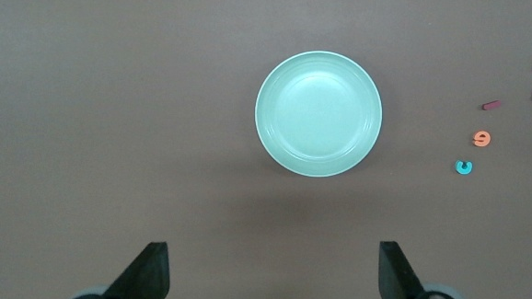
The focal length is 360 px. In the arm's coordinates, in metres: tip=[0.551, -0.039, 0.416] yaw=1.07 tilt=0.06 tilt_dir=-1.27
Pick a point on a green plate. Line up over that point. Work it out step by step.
Green plate: at (318, 105)
Where the gripper would land: (302, 119)
Offset right in the picture ≈ 0.026 m
Offset up in the picture ≈ 0.022 m
Picture right, in the arm's axes = (cos(yaw), sin(yaw)) = (cos(1.07), sin(1.07)) = (0.480, 0.877)
Picture up, in the arm's axes = (-sin(yaw), cos(yaw)) = (-0.877, 0.480)
Move = offset right · picture right + offset up · picture up = 0.026 · (0.480, 0.877) + 0.022 · (-0.877, 0.480) = (-0.007, 0.033) m
New position = tip + move = (0.551, -0.039) + (-0.007, 0.033) = (0.544, -0.006) m
Distance to move = √((-0.007)² + 0.033²) = 0.034 m
Lined up before the move (within 0.02 m)? 0.034 ≥ 0.02, so no
